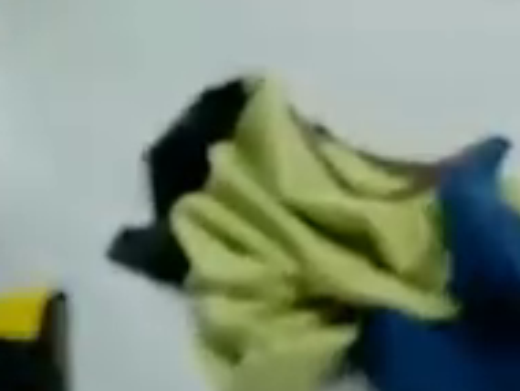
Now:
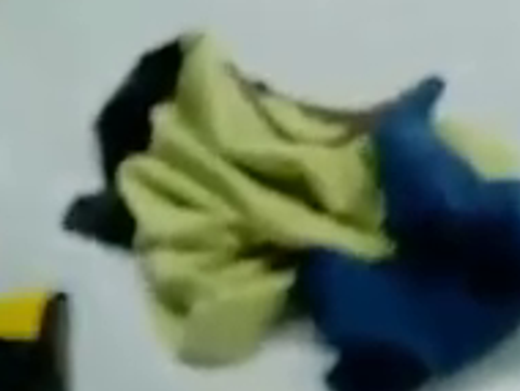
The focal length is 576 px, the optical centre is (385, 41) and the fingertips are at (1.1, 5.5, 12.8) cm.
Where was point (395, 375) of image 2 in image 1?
out of view
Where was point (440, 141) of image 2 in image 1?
[508, 204]
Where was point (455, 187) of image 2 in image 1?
out of view
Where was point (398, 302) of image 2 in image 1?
[458, 364]
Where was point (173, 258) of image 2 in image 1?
[227, 304]
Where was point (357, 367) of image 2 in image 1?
out of view
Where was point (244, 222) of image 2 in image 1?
[302, 273]
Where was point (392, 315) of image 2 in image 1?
[452, 377]
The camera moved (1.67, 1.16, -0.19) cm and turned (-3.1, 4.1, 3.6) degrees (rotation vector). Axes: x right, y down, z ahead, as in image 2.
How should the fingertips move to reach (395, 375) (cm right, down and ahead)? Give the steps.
Same point in image 1: out of view, so can't triangulate
Estimated depth ≈ 18.9 cm
Right of the camera ≈ 0.4 cm
Down from the camera ≈ 12.5 cm
From the fingertips = (right, down, depth) - fingertips = (0.4, 12.5, 18.9) - (1.1, 5.5, 12.8) = (-0.7, 7.0, 6.1) cm
Between the fingers? no
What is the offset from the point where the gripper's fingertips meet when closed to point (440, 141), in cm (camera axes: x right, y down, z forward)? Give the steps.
Same point in image 1: (508, 204)
Lens distortion: too large to triangulate
Estimated depth ≈ 25.1 cm
Right of the camera = (x - centre x) × depth / focal length = (440 - 385) × 25.1 / 576 = 2.4 cm
Down from the camera = (y - centre y) × depth / focal length = (141 - 41) × 25.1 / 576 = 4.4 cm
From the fingertips = (right, down, depth) - fingertips = (2.4, 4.4, 25.1) - (1.1, 5.5, 12.8) = (1.3, -1.1, 12.3) cm
Between the fingers? no
